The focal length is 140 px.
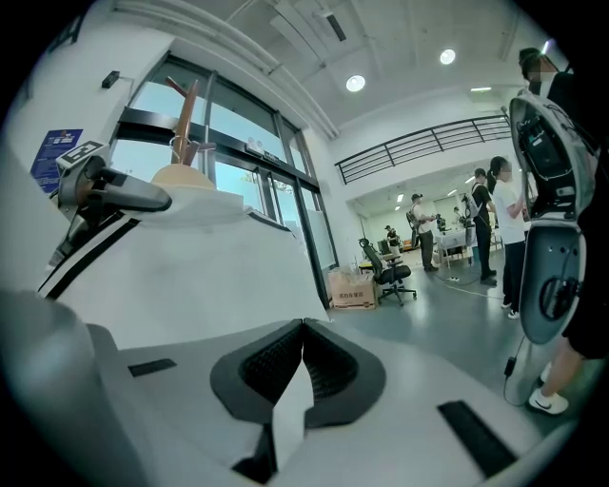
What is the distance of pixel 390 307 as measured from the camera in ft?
6.359

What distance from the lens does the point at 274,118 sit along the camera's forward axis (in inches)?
100.82

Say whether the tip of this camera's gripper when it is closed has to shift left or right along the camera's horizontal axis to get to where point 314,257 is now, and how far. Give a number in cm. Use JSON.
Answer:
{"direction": "right", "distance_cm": 14.2}

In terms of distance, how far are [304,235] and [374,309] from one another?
167.8cm

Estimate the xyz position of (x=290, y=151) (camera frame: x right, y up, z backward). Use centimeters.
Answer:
(-32.8, 193.9, -264.2)

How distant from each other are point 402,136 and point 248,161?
431.5 centimetres

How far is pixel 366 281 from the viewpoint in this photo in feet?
7.104

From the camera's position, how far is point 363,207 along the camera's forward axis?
542.8cm

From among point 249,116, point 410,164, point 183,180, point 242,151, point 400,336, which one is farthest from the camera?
point 410,164

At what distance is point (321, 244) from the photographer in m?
2.858

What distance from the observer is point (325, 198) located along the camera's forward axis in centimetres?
329.7

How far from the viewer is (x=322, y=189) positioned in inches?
130.54

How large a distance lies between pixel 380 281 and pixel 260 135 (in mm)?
3192

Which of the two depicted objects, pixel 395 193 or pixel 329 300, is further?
pixel 395 193

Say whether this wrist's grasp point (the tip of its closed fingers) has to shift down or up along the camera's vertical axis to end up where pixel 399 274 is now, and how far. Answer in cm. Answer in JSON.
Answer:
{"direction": "down", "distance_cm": 39.4}

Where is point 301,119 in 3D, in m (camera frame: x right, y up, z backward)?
(-0.143, 3.303, -3.036)

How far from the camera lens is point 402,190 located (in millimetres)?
4201

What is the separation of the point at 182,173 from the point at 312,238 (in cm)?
236.1

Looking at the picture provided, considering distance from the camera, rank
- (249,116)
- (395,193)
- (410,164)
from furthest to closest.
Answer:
(395,193) → (410,164) → (249,116)

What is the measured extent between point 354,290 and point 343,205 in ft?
8.118

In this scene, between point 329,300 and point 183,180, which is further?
point 329,300

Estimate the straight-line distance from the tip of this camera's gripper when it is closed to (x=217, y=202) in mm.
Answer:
170

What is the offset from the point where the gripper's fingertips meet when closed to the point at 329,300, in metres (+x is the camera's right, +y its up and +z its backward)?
(0.439, -0.970, -2.469)

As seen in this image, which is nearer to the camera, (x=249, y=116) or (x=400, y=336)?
(x=400, y=336)

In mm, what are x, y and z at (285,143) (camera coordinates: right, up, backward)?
(-432, 2144, -2612)

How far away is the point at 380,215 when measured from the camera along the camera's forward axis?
19.263 ft

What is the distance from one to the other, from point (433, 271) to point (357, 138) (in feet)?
14.379
